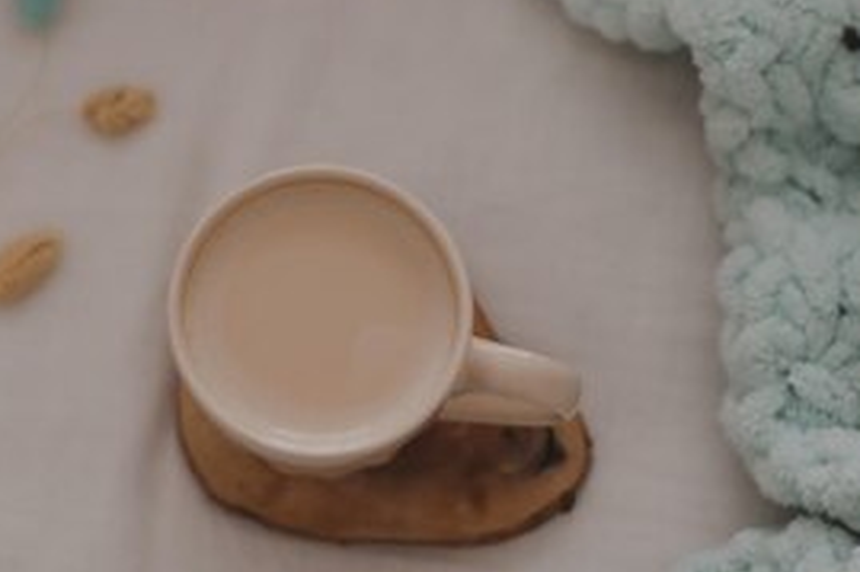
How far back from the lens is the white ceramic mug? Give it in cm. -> About 117.3 cm.
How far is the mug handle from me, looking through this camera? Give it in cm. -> About 114.3 cm.
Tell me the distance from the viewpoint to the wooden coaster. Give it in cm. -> About 119.7 cm.
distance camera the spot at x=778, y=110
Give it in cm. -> About 120.8 cm.
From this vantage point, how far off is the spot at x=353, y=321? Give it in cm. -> About 117.2 cm.
